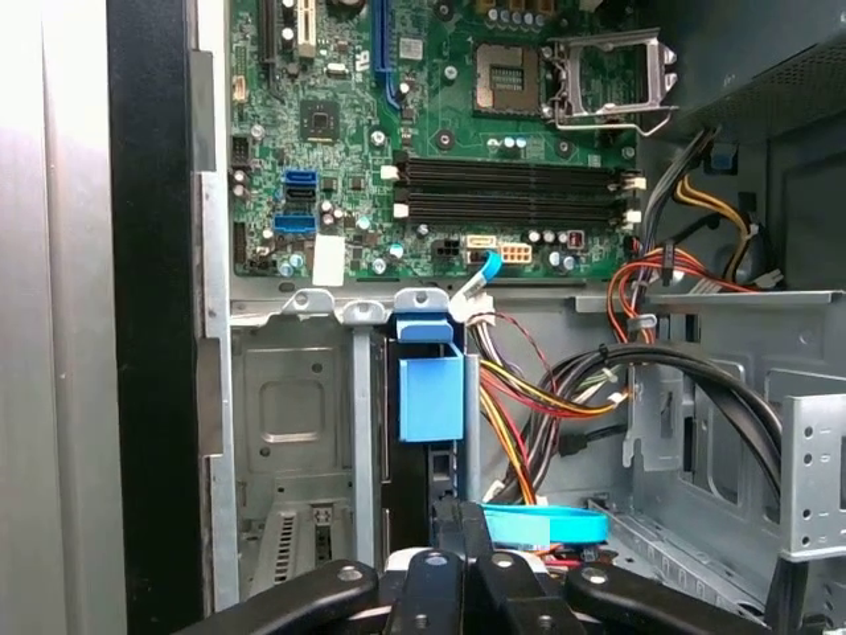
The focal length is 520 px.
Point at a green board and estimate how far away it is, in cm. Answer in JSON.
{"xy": [430, 45], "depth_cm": 30.2}
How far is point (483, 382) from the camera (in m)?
0.267
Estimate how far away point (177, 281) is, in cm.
13.3
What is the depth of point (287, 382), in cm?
30.6
